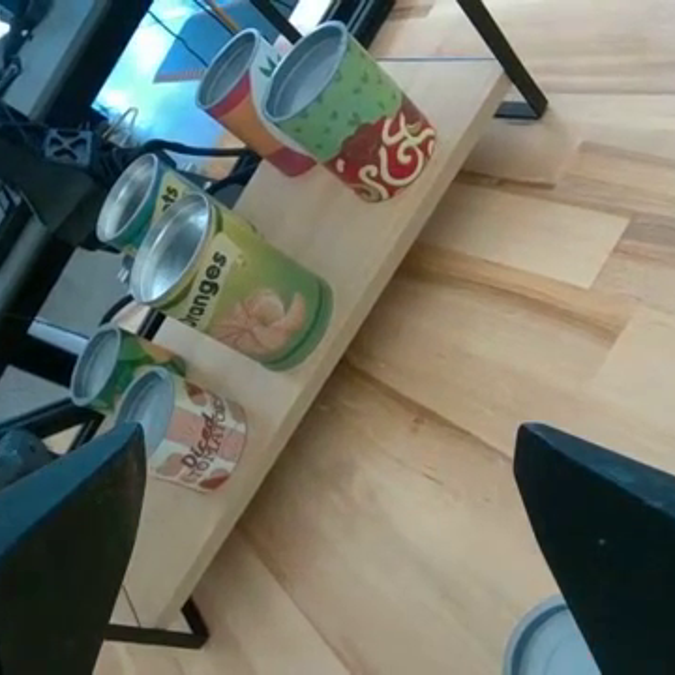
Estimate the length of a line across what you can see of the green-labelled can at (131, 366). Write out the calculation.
True size ~ 5.3 cm
Edge pixels: (112, 411), (142, 341)
Size in pixels = sqrt((142 - 112)**2 + (411 - 341)**2) = 76 px
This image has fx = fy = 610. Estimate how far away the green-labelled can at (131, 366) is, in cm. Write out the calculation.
Depth = focal length * true size / size in pixels = 610 * 5.3 / 76 = 42.5 cm
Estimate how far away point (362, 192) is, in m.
0.369
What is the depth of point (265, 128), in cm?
41.6
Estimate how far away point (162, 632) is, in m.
0.372
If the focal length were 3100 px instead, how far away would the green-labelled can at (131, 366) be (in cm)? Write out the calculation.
Depth = focal length * true size / size in pixels = 3100 * 5.3 / 76 = 216.2 cm
